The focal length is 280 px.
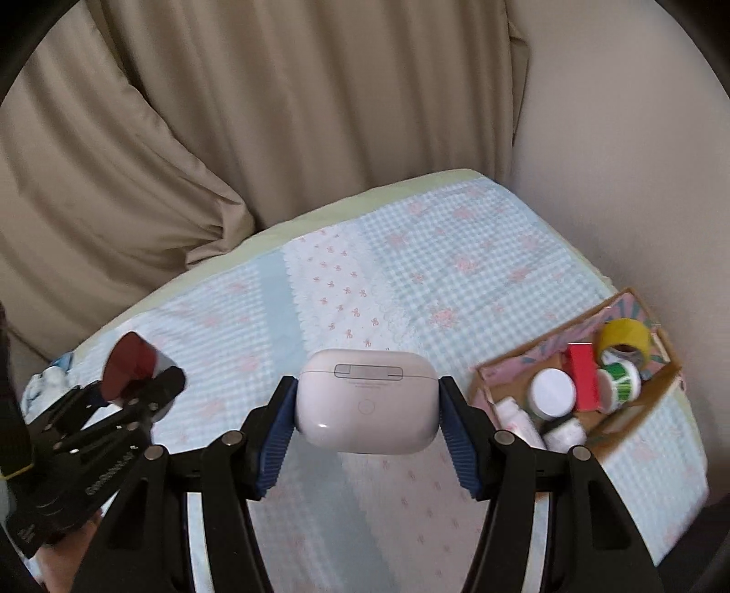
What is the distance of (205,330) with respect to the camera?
51.9 centimetres

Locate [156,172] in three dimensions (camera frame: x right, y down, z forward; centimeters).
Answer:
(-47.3, -31.1, 44.2)

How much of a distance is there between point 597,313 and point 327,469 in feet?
1.416

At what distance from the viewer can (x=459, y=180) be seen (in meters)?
0.649

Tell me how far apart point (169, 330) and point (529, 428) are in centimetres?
71.9

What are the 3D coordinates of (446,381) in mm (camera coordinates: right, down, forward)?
(34, 30, 113)

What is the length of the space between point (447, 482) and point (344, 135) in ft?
2.478

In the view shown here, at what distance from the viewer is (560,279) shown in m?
0.428

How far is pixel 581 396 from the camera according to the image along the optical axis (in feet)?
0.919

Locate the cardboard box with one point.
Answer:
(639, 411)

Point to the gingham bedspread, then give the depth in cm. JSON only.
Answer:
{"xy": [479, 256], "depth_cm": 49.3}

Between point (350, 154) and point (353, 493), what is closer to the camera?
point (353, 493)

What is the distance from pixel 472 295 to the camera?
0.449 m

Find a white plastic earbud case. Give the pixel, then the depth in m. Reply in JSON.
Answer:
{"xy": [365, 402], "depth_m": 0.106}

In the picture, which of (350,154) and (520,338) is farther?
(350,154)

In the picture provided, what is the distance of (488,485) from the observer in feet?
0.199

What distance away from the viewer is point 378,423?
102 mm

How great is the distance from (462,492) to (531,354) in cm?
19.3

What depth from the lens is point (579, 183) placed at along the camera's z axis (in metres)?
0.533

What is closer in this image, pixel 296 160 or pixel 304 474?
pixel 304 474
